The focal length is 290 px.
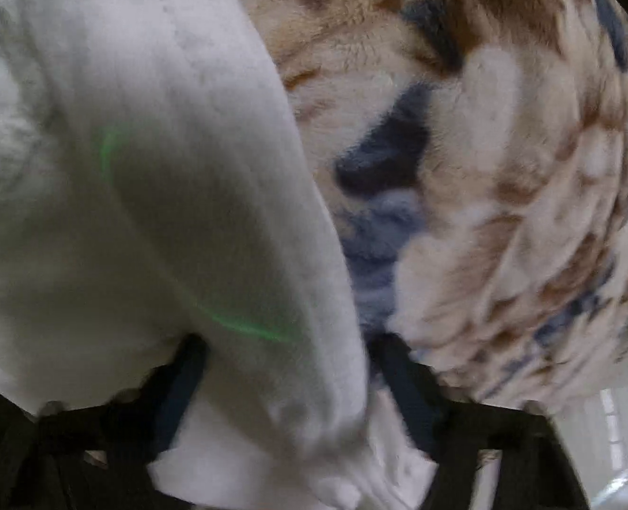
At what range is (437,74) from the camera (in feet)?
0.241

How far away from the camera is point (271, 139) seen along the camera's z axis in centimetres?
7.1

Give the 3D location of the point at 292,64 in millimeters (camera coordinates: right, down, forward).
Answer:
(-5, -53, 69)

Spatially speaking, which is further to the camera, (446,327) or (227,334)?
(446,327)

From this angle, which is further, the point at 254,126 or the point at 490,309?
the point at 490,309

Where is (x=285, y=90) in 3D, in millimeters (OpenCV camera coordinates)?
(-7, -46, 72)

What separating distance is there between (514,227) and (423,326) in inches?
2.48

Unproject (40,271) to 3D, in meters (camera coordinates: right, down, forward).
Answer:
(-0.100, 0.005, 0.071)

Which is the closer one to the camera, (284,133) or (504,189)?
(284,133)

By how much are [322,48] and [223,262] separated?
0.228ft

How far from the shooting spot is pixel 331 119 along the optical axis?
0.257 feet

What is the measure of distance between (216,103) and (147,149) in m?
0.022

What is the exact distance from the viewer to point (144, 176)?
67 millimetres

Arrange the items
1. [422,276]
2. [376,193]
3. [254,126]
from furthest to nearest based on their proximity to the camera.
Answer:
[422,276], [376,193], [254,126]

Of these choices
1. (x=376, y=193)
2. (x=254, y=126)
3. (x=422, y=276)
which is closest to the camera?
(x=254, y=126)

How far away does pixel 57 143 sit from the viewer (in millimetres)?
56

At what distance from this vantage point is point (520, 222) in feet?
0.351

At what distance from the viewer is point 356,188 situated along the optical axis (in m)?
0.090

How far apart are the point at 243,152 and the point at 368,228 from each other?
4.9cm

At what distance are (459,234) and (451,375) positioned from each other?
0.284 feet

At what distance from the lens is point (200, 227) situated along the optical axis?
0.255 feet

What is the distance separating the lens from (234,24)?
0.054m

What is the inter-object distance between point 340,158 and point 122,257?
7.5 centimetres
